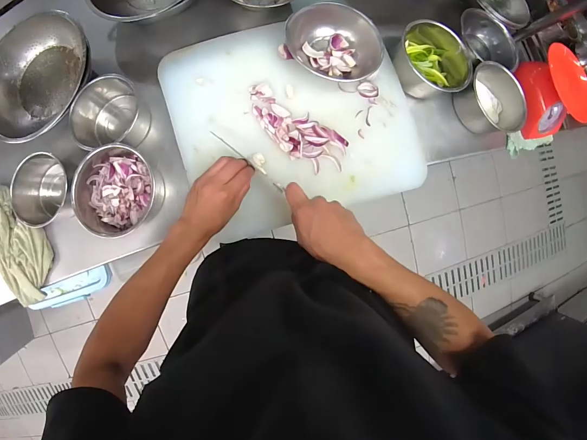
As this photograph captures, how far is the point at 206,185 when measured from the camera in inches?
17.45

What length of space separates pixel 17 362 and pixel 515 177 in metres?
3.04

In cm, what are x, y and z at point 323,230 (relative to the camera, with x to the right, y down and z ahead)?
(3.8, 1.3, 41.9)

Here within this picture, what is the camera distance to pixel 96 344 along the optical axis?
1.040ft

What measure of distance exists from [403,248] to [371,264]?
1.15 metres

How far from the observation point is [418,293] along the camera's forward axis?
384mm

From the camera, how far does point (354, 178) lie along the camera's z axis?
0.55 metres

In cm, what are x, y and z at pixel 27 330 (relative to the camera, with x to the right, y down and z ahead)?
(-124.3, 47.6, 113.9)

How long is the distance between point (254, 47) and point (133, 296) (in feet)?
1.43

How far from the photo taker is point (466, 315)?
14.17 inches

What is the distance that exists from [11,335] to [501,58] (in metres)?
1.95

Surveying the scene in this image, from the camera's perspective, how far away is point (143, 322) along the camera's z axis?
375mm

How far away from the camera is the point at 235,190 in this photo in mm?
460

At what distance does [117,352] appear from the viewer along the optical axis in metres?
0.33

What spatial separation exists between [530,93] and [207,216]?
732mm

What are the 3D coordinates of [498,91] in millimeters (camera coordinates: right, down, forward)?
(437, -287, 581)

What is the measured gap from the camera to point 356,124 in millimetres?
542

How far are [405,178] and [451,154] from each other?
0.15 m
